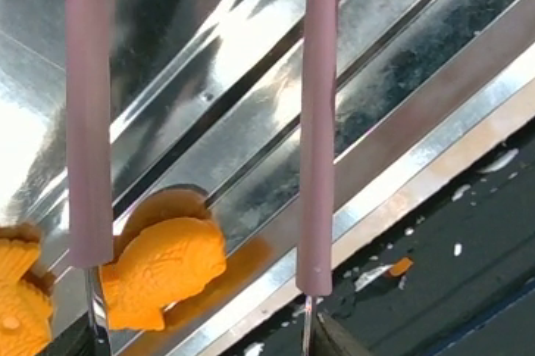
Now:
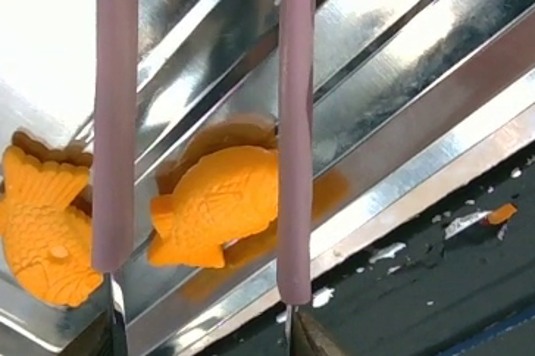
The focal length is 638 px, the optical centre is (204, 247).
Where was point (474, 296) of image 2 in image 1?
[383, 341]
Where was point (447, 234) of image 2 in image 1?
[357, 287]
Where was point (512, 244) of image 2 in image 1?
[411, 293]
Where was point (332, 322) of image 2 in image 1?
out of view
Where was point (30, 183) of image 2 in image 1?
out of view
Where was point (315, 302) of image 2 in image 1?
out of view
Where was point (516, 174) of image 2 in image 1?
[409, 232]
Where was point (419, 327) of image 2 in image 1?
out of view
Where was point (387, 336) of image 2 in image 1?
out of view
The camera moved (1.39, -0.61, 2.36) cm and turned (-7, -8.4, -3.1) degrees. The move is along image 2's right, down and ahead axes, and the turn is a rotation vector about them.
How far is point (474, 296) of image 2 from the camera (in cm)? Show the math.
In image 1: (383, 341)
Lens distortion: small
Without the rotation = (383, 341) rotated by (7, 8.4, 3.1) degrees = (483, 278)
Disparity in y = 278 - 296 = -18 px
Pixels from centre = 278 - 247 = 31 px
Depth = (focal length * move down - pixels from centre * move ahead) / disparity = (638 * (-0.61) - 31 * 2.36) / (-18) = (-389.18 - 73.16) / (-18) = -462.34 / (-18) = 25.7 cm
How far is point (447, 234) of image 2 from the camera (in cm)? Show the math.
In image 1: (357, 287)
Lens distortion: small
Without the rotation = (357, 287) rotated by (7, 8.4, 3.1) degrees = (460, 220)
Disparity in y = 220 - 234 = -14 px
Pixels from centre = 220 - 247 = -27 px
Depth = (focal length * move down - pixels from centre * move ahead) / disparity = (638 * (-0.61) - (-27) * 2.36) / (-14) = (-389.18 - (-63.72)) / (-14) = -325.46 / (-14) = 23.2 cm
